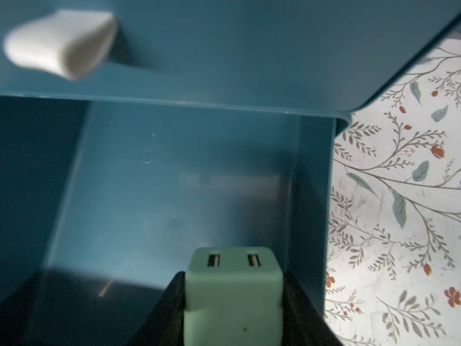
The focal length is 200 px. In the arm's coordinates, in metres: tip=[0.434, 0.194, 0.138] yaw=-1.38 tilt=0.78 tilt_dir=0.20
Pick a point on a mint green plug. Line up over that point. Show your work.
Mint green plug: pixel (232, 289)
Spot straight below the gripper: (238, 283)
Gap right in the picture ≈ -0.003 m
Gap up in the picture ≈ 0.003 m
Picture right, in the arm's axes = (cos(yaw), sin(yaw)) = (cos(-1.38), sin(-1.38)) = (0.190, -0.982)
Picture up, in the arm's axes = (-sin(yaw), cos(yaw)) = (0.982, 0.190)
Move = gap right * picture right + gap up * picture up = -0.003 * (0.190, -0.982) + 0.003 * (0.982, 0.190) = (0.002, 0.004) m
Target = tip + move = (0.434, 0.194) + (0.002, 0.004) = (0.436, 0.198) m
Distance to move = sqrt(0.002^2 + 0.004^2) = 0.004 m
Lined up before moving (within 0.02 m)? 0.004 < 0.02, so yes
